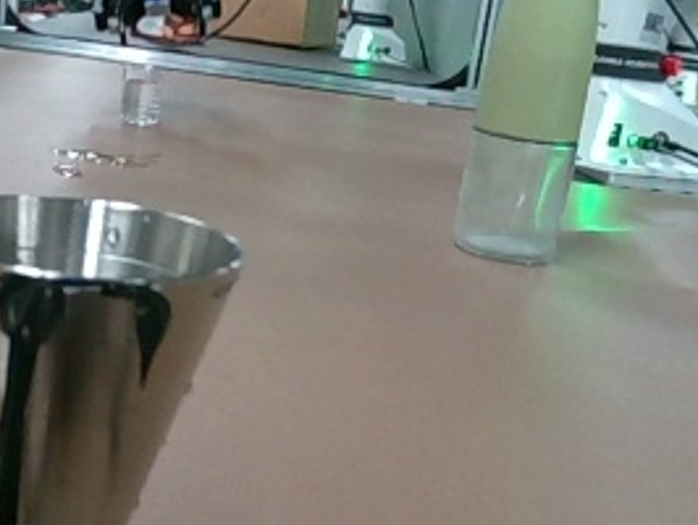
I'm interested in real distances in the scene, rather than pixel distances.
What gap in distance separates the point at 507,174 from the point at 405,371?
27.9 cm

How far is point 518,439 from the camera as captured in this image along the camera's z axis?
15.71 inches

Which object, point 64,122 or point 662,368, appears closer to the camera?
point 662,368

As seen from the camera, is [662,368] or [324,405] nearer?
[324,405]

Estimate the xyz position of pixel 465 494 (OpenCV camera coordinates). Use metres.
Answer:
(0.038, 0.077, 0.344)

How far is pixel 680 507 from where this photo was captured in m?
0.365

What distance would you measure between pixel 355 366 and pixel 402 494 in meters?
0.122

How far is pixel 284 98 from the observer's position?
1.658m

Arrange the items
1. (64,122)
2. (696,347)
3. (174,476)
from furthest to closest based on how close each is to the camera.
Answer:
(64,122) → (696,347) → (174,476)

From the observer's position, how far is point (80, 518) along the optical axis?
137mm

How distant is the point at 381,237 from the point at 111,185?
8.20 inches

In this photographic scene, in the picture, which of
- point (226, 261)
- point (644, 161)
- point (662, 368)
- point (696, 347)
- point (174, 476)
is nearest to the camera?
point (226, 261)

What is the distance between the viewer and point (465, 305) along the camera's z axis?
0.578 metres

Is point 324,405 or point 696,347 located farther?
point 696,347

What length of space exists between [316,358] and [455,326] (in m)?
0.108

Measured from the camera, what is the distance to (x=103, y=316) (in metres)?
0.123

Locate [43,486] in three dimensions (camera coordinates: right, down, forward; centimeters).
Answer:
(-4.1, 3.0, 13.2)

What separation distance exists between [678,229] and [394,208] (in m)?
0.275

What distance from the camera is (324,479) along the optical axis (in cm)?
33.6

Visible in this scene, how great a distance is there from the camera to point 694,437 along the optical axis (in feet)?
1.429

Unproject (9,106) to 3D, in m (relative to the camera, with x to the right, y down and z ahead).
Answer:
(-0.379, -0.174, 1.099)

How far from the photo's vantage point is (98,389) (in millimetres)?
127

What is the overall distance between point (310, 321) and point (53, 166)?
0.376 meters
